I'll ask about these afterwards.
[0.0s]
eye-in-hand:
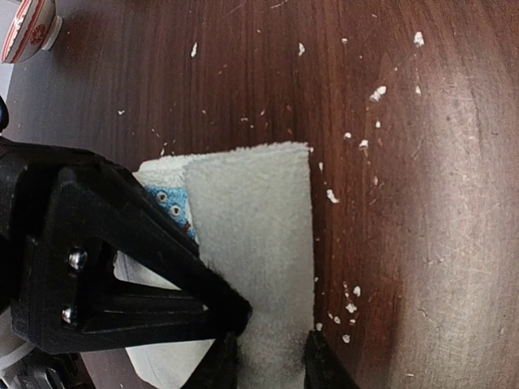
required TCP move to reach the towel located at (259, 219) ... 0.1 inches left, 1.9 inches up, 0.4 inches forward
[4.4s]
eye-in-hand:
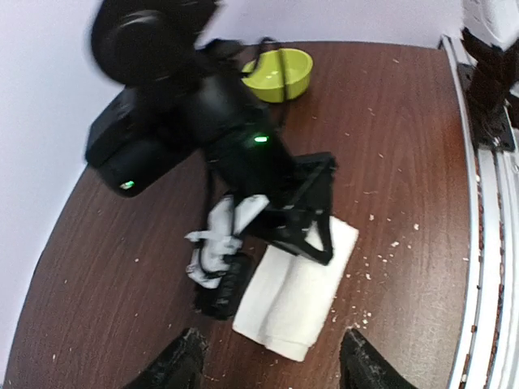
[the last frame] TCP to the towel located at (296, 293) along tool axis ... 4.8 inches
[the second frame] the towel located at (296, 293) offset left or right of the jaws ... 1.0 inches right
